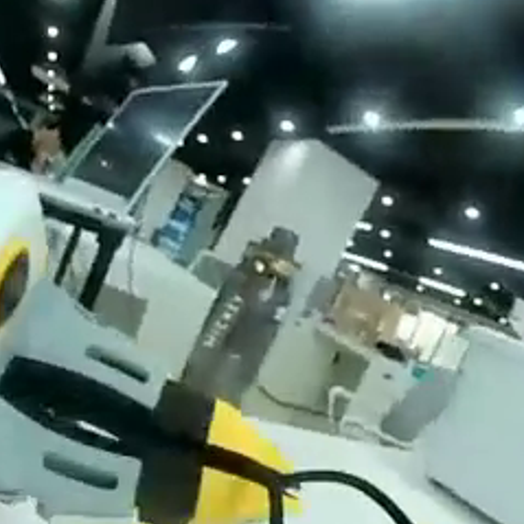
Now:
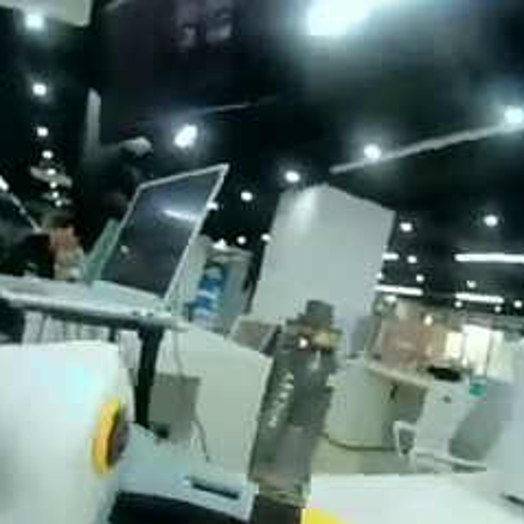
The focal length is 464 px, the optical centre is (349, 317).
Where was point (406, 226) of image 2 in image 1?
[387, 200]
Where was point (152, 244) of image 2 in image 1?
[131, 152]
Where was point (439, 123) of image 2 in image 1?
[444, 105]
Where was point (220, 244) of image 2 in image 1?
[200, 179]
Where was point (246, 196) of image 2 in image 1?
[237, 136]
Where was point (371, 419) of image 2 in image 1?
[309, 380]
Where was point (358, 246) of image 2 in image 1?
[335, 209]
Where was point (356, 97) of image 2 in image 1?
[367, 61]
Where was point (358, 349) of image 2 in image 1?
[312, 309]
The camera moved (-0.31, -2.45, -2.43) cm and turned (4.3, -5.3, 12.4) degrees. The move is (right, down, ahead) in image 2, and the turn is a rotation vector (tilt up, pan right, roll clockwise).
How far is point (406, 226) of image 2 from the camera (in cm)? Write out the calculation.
Match in image 1: (387, 200)
Lens distortion: small
Without the rotation = (387, 200) rotated by (-4.3, 5.3, -12.4) degrees = (407, 225)
Parallax in x = 407 - 406 = 1 px, too small to triangulate
Depth: about 563.4 cm
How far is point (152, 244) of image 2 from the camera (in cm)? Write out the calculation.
Match in image 1: (131, 152)
Lens distortion: too large to triangulate
Depth: about 74.0 cm
